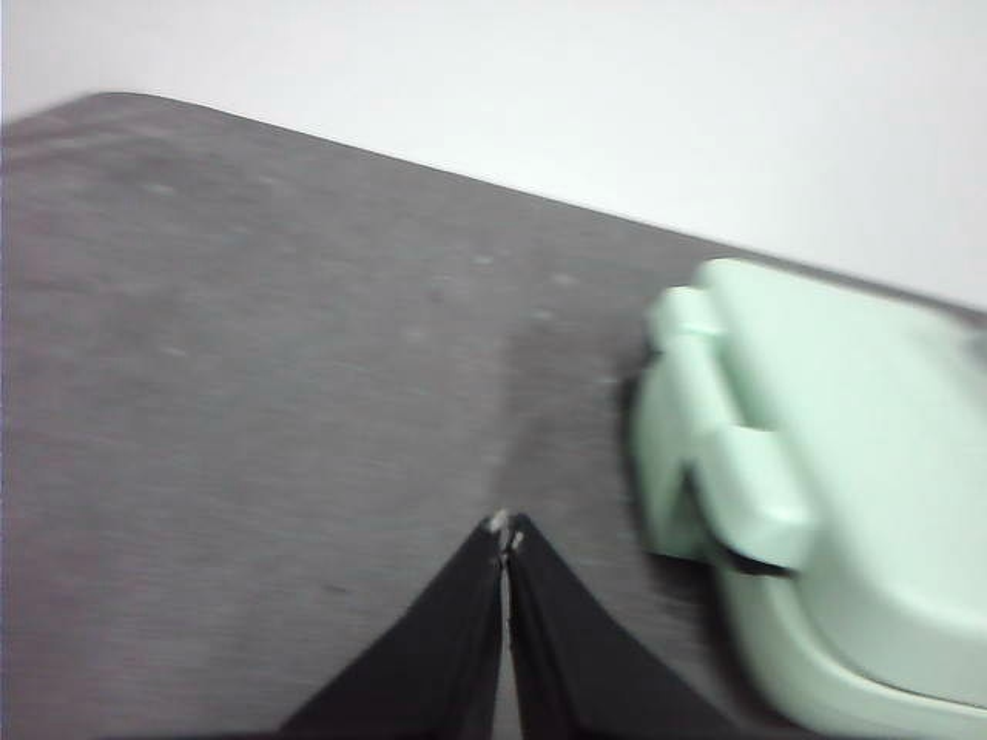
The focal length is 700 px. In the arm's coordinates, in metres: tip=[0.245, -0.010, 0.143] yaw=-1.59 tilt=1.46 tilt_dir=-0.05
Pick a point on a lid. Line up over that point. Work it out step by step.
Lid: at (844, 470)
Going straight down, the gripper lands: below the image
Offset right in the image ≈ 0.125 m
Offset up in the image ≈ 0.101 m
Image right, in the arm's axes = (cos(yaw), sin(yaw)) = (cos(-1.59), sin(-1.59)) = (-0.019, -1.000)
Image up, in the arm's axes = (-sin(yaw), cos(yaw)) = (1.000, -0.019)
Move = offset right × image right + offset up × image up = 0.125 × (-0.019, -1.000) + 0.101 × (1.000, -0.019) = (0.099, -0.127) m
New position = tip + move = (0.245, -0.010) + (0.099, -0.127) = (0.344, -0.137) m
Length of the move = √(0.099² + (-0.127)²) = 0.161 m
Lined up before the move (within 0.02 m)? 0.161 ≥ 0.02, so no
